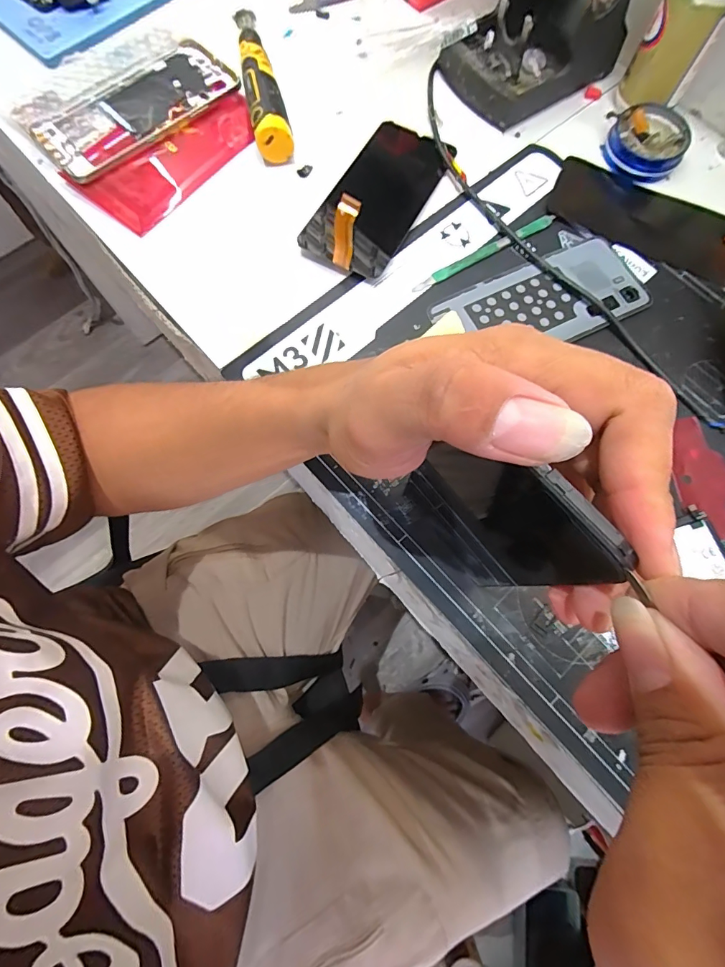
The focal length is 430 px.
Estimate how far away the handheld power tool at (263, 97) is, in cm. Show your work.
Edge pixels: (241, 9), (280, 166)
Physical size across the line of sight ~ 13.8 cm
Apparent size = sqrt((280 - 241)**2 + (166 - 9)**2) = 162 px
Distance = focal length * physical size / apparent size = 430 * 13.8 / 162 = 36.6 cm
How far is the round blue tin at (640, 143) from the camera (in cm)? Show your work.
Edge pixels: (601, 145), (689, 145)
Physical size across the line of sight ~ 7.5 cm
Apparent size = 689 - 601 = 88 px
Distance = focal length * physical size / apparent size = 430 * 7.5 / 88 = 36.6 cm
